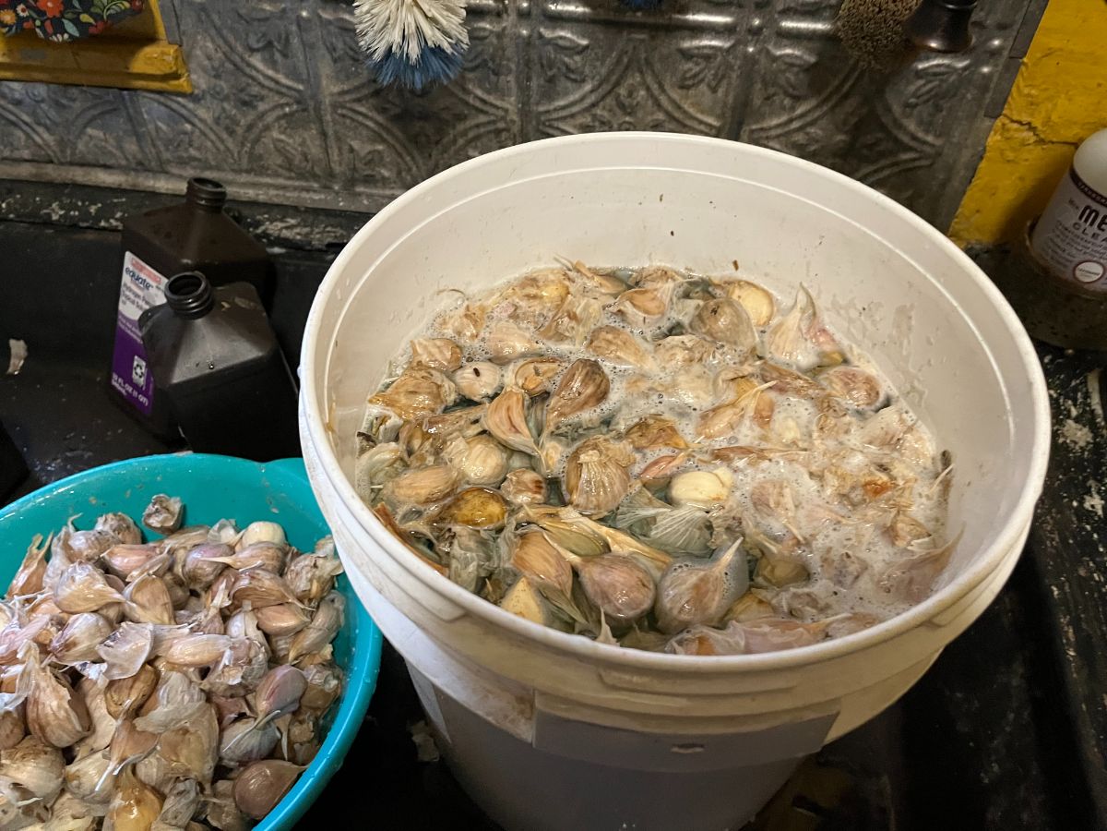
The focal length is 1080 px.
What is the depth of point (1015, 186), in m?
0.613
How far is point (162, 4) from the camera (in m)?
0.597
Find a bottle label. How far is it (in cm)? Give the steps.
Position in the image: (129, 332)
Edges: (132, 404), (137, 257)
Size in pixels = √((137 − 132)² + (404 − 257)²) = 147 px
True size ≈ 9.5 cm
Depth = focal length × true size / size in pixels = 1080 × 9.5 / 147 = 69.8 cm
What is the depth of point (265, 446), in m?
0.652
